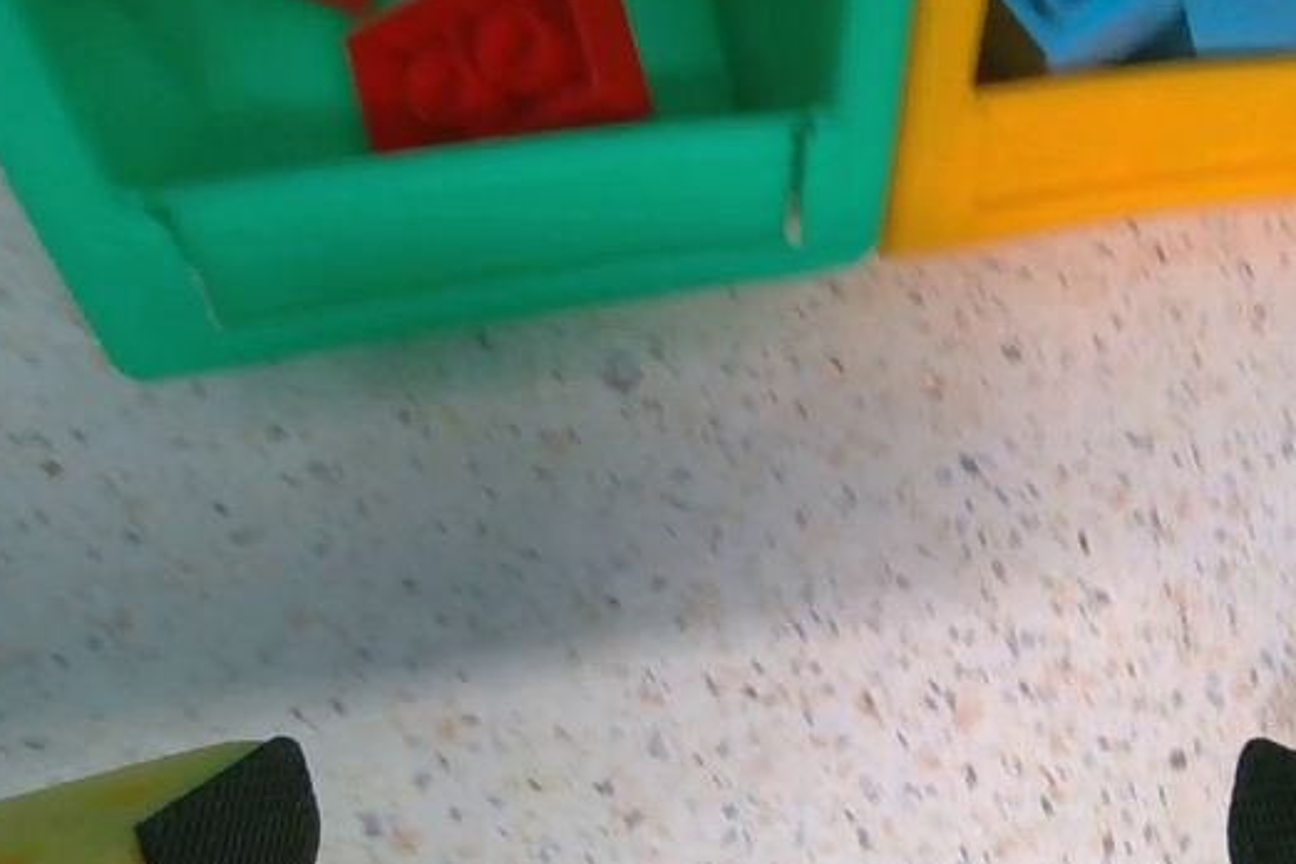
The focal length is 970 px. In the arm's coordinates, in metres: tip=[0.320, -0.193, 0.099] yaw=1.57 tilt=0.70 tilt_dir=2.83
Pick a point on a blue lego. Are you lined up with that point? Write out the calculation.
Blue lego: at (1252, 3)
Spot straight below the gripper: (655, 717)
Error right in the picture ≈ 0.108 m
Error up in the picture ≈ 0.136 m
Picture right, in the arm's axes = (cos(yaw), sin(yaw)) = (cos(1.57), sin(1.57)) = (0.001, 1.000)
Picture up, in the arm's axes = (-sin(yaw), cos(yaw)) = (-1.000, 0.001)
Move = error right × picture right + error up × picture up = 0.108 × (0.001, 1.000) + 0.136 × (-1.000, 0.001) = (-0.136, 0.108) m
New position = tip + move = (0.320, -0.193) + (-0.136, 0.108) = (0.184, -0.085) m
Length of the move = √((-0.136)² + 0.108²) = 0.174 m
Lined up (within 0.02 m)? 0.174 ≥ 0.02, so no
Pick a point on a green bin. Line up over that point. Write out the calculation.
Green bin: at (160, 103)
Spot straight below the gripper: (655, 717)
Error right in the picture ≈ -0.082 m
Error up in the picture ≈ 0.093 m
Picture right, in the arm's axes = (cos(yaw), sin(yaw)) = (cos(1.57), sin(1.57)) = (0.001, 1.000)
Picture up, in the arm's axes = (-sin(yaw), cos(yaw)) = (-1.000, 0.001)
Move = error right × picture right + error up × picture up = -0.082 × (0.001, 1.000) + 0.093 × (-1.000, 0.001) = (-0.093, -0.082) m
New position = tip + move = (0.320, -0.193) + (-0.093, -0.082) = (0.227, -0.275) m
Length of the move = √((-0.093)² + (-0.082)²) = 0.124 m
Lined up before the move (within 0.02 m)? 0.124 ≥ 0.02, so no
